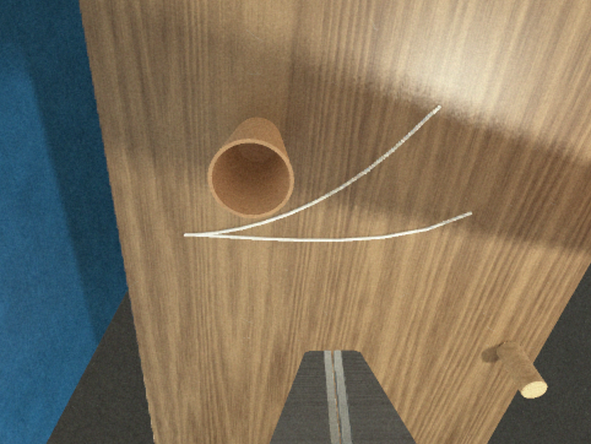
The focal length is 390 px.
How far from the camera would you say the cylinder at (521, 369) is (cm)? Number only. Answer: 49.6
Calculate the distance from the cylinder at (521, 369) to the cup at (251, 171). (Unit: cm) Number only. Answer: 43.3
The spot at pixel (537, 75) closer than 20 centimeters to the lens? Answer: nope
